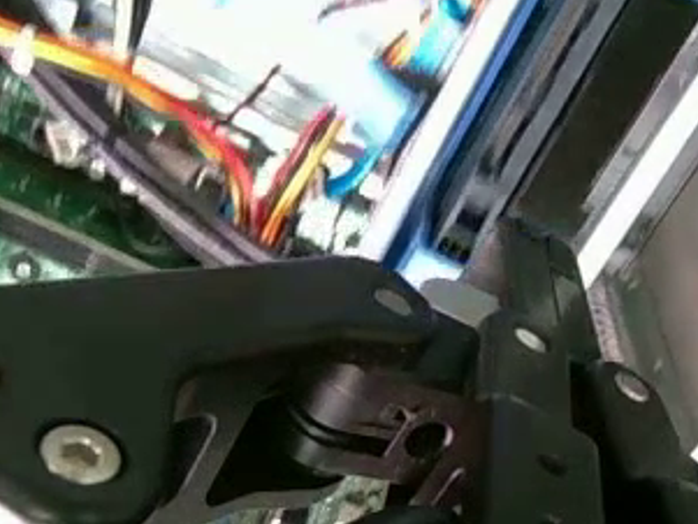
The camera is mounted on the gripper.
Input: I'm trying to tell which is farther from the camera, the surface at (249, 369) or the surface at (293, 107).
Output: surface at (293, 107)
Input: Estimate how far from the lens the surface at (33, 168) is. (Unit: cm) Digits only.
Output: 32.6
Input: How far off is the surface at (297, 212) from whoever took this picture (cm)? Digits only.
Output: 27.5
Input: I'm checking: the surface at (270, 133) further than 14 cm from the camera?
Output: Yes.
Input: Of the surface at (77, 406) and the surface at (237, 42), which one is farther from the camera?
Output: surface at (237, 42)
